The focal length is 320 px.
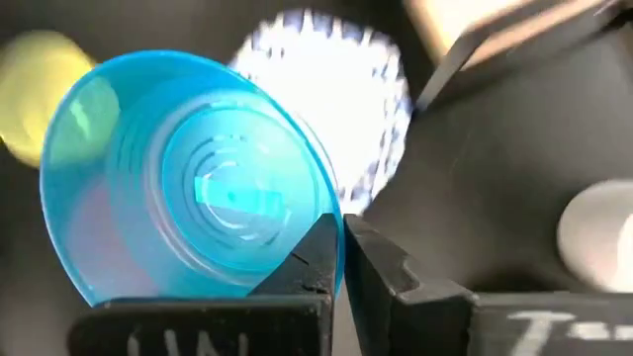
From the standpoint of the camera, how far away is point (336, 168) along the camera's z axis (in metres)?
0.30

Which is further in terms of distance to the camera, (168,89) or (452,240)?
(452,240)

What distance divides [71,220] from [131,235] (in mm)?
24

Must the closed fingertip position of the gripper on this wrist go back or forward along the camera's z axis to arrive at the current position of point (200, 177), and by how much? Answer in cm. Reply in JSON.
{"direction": "forward", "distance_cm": 4.0}

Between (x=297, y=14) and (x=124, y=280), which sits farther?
(x=297, y=14)

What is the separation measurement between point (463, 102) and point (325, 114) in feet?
0.43

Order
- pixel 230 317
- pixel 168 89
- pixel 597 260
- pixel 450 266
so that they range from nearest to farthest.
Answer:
1. pixel 230 317
2. pixel 168 89
3. pixel 597 260
4. pixel 450 266

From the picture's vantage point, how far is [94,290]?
130 mm

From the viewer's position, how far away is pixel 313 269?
6.7cm

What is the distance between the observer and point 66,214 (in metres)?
0.13

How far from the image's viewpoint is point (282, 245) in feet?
0.48

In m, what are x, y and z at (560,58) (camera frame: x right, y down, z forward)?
(0.230, -0.112, 0.293)

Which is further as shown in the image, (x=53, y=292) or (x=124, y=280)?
(x=53, y=292)

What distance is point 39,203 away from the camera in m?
0.36

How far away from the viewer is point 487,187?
29.5 centimetres

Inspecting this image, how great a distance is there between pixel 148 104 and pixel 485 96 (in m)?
0.29

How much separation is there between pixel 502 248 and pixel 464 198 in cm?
5.6

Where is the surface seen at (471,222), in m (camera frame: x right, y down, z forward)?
(0.148, 0.038, 0.295)

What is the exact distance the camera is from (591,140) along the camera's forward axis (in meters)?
0.28

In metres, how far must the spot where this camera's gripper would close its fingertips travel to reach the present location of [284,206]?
0.04

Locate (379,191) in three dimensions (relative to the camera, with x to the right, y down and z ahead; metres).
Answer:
(0.065, 0.010, 0.309)

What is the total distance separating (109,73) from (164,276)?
0.290ft

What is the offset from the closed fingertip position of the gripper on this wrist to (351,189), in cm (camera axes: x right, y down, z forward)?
(2.7, -1.0, 18.9)

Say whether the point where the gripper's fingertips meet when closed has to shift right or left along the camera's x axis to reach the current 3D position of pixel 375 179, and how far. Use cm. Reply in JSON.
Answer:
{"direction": "right", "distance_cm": 4.8}

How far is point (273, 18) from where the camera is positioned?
0.34 metres

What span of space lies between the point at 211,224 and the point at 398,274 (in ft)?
0.35

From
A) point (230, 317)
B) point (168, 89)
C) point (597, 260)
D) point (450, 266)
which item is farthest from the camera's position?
point (450, 266)
